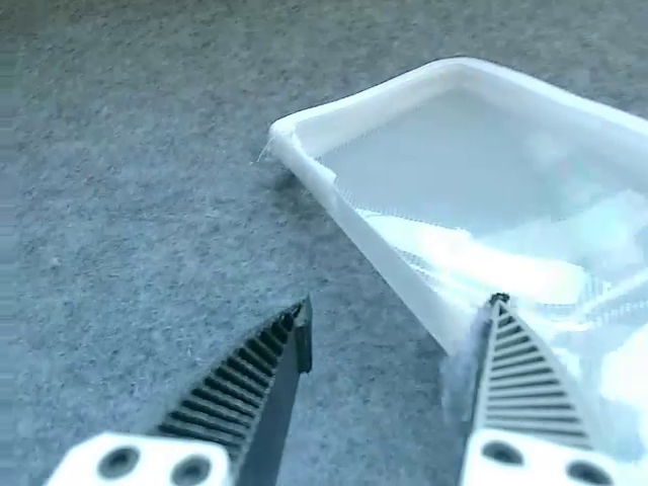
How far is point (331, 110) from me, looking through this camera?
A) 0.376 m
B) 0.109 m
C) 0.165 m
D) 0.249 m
D
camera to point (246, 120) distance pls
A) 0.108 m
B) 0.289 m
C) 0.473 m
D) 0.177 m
B
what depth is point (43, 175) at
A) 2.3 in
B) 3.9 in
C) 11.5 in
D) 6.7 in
C
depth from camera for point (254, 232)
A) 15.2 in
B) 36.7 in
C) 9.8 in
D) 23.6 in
C
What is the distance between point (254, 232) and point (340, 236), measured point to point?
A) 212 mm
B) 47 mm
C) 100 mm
B
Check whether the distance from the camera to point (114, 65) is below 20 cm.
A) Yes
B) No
B
